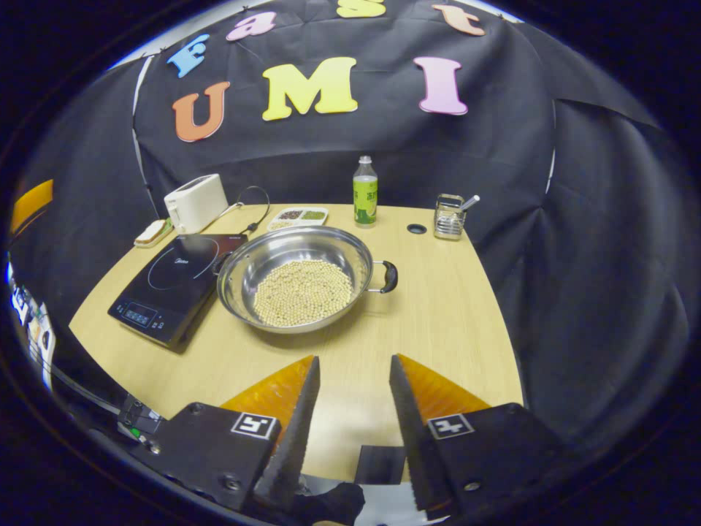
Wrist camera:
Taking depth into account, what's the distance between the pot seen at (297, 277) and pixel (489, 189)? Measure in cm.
76.2
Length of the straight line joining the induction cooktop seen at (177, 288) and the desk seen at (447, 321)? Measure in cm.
52.2
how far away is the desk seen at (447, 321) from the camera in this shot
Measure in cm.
36.1
